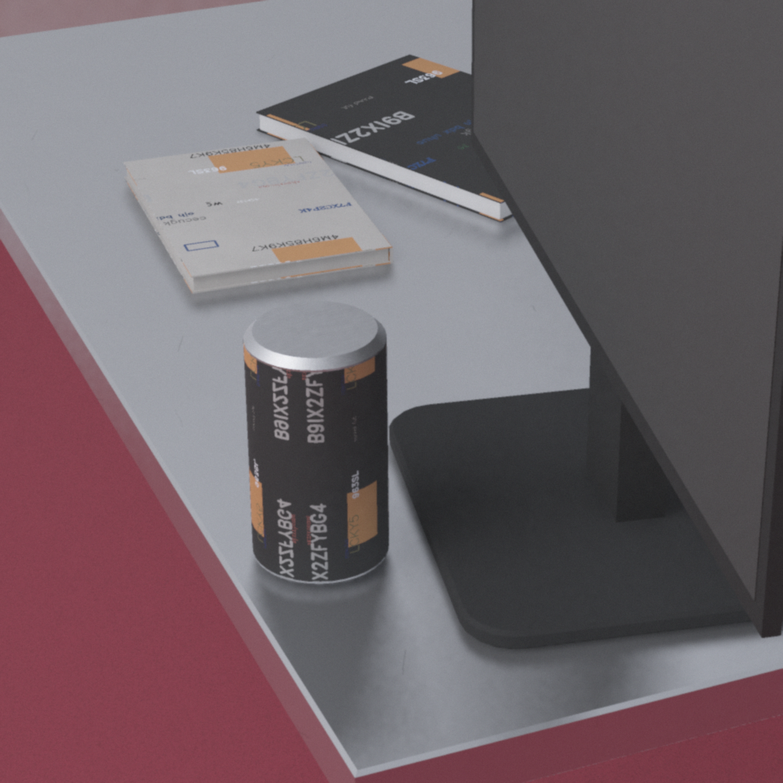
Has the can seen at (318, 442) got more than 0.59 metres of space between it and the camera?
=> Yes
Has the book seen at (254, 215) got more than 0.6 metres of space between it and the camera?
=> Yes
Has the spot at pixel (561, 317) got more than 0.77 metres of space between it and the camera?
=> Yes
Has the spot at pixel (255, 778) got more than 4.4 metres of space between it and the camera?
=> No
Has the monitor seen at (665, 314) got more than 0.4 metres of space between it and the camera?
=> Yes
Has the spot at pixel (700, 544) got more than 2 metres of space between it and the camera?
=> No
